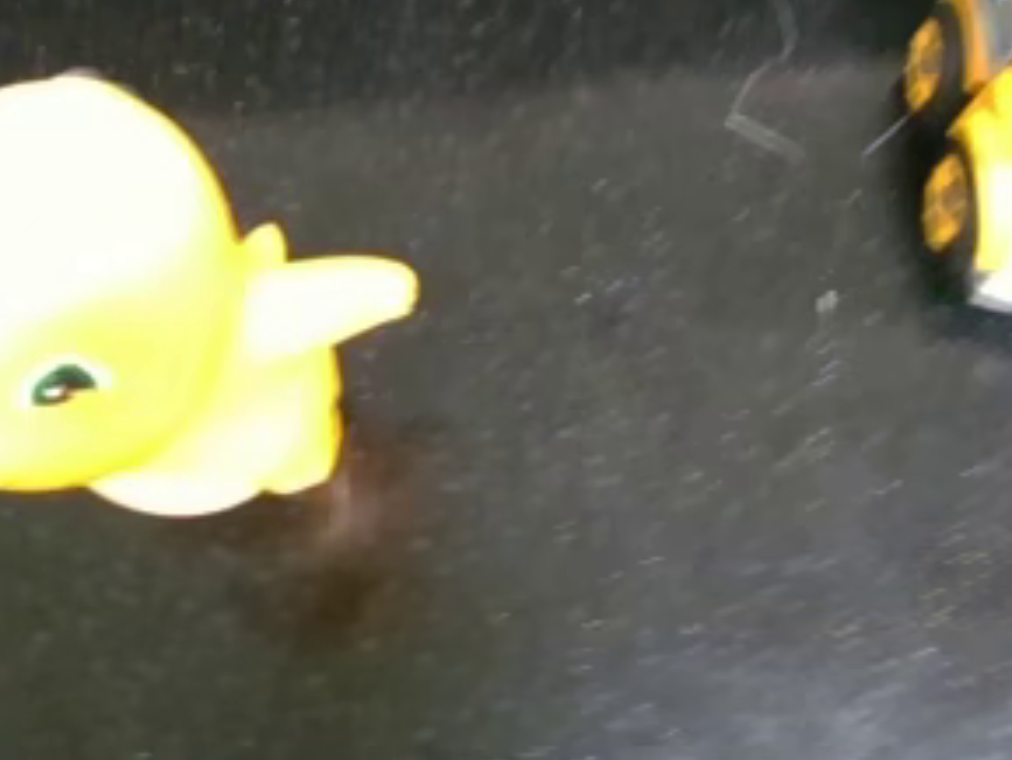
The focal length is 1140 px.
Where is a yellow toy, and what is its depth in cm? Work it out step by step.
Location: (99, 337)
Opposite edges: (23, 489), (195, 145)
Span in the image = √((195 - 23)² + (489 - 145)²) = 385 px
Real span ≈ 6.2 cm
Distance = focal length · real span / span in the image = 1140 · 6.2 / 385 = 18.4 cm
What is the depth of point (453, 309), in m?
0.305
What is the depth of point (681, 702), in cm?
25.6
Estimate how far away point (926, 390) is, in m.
0.281
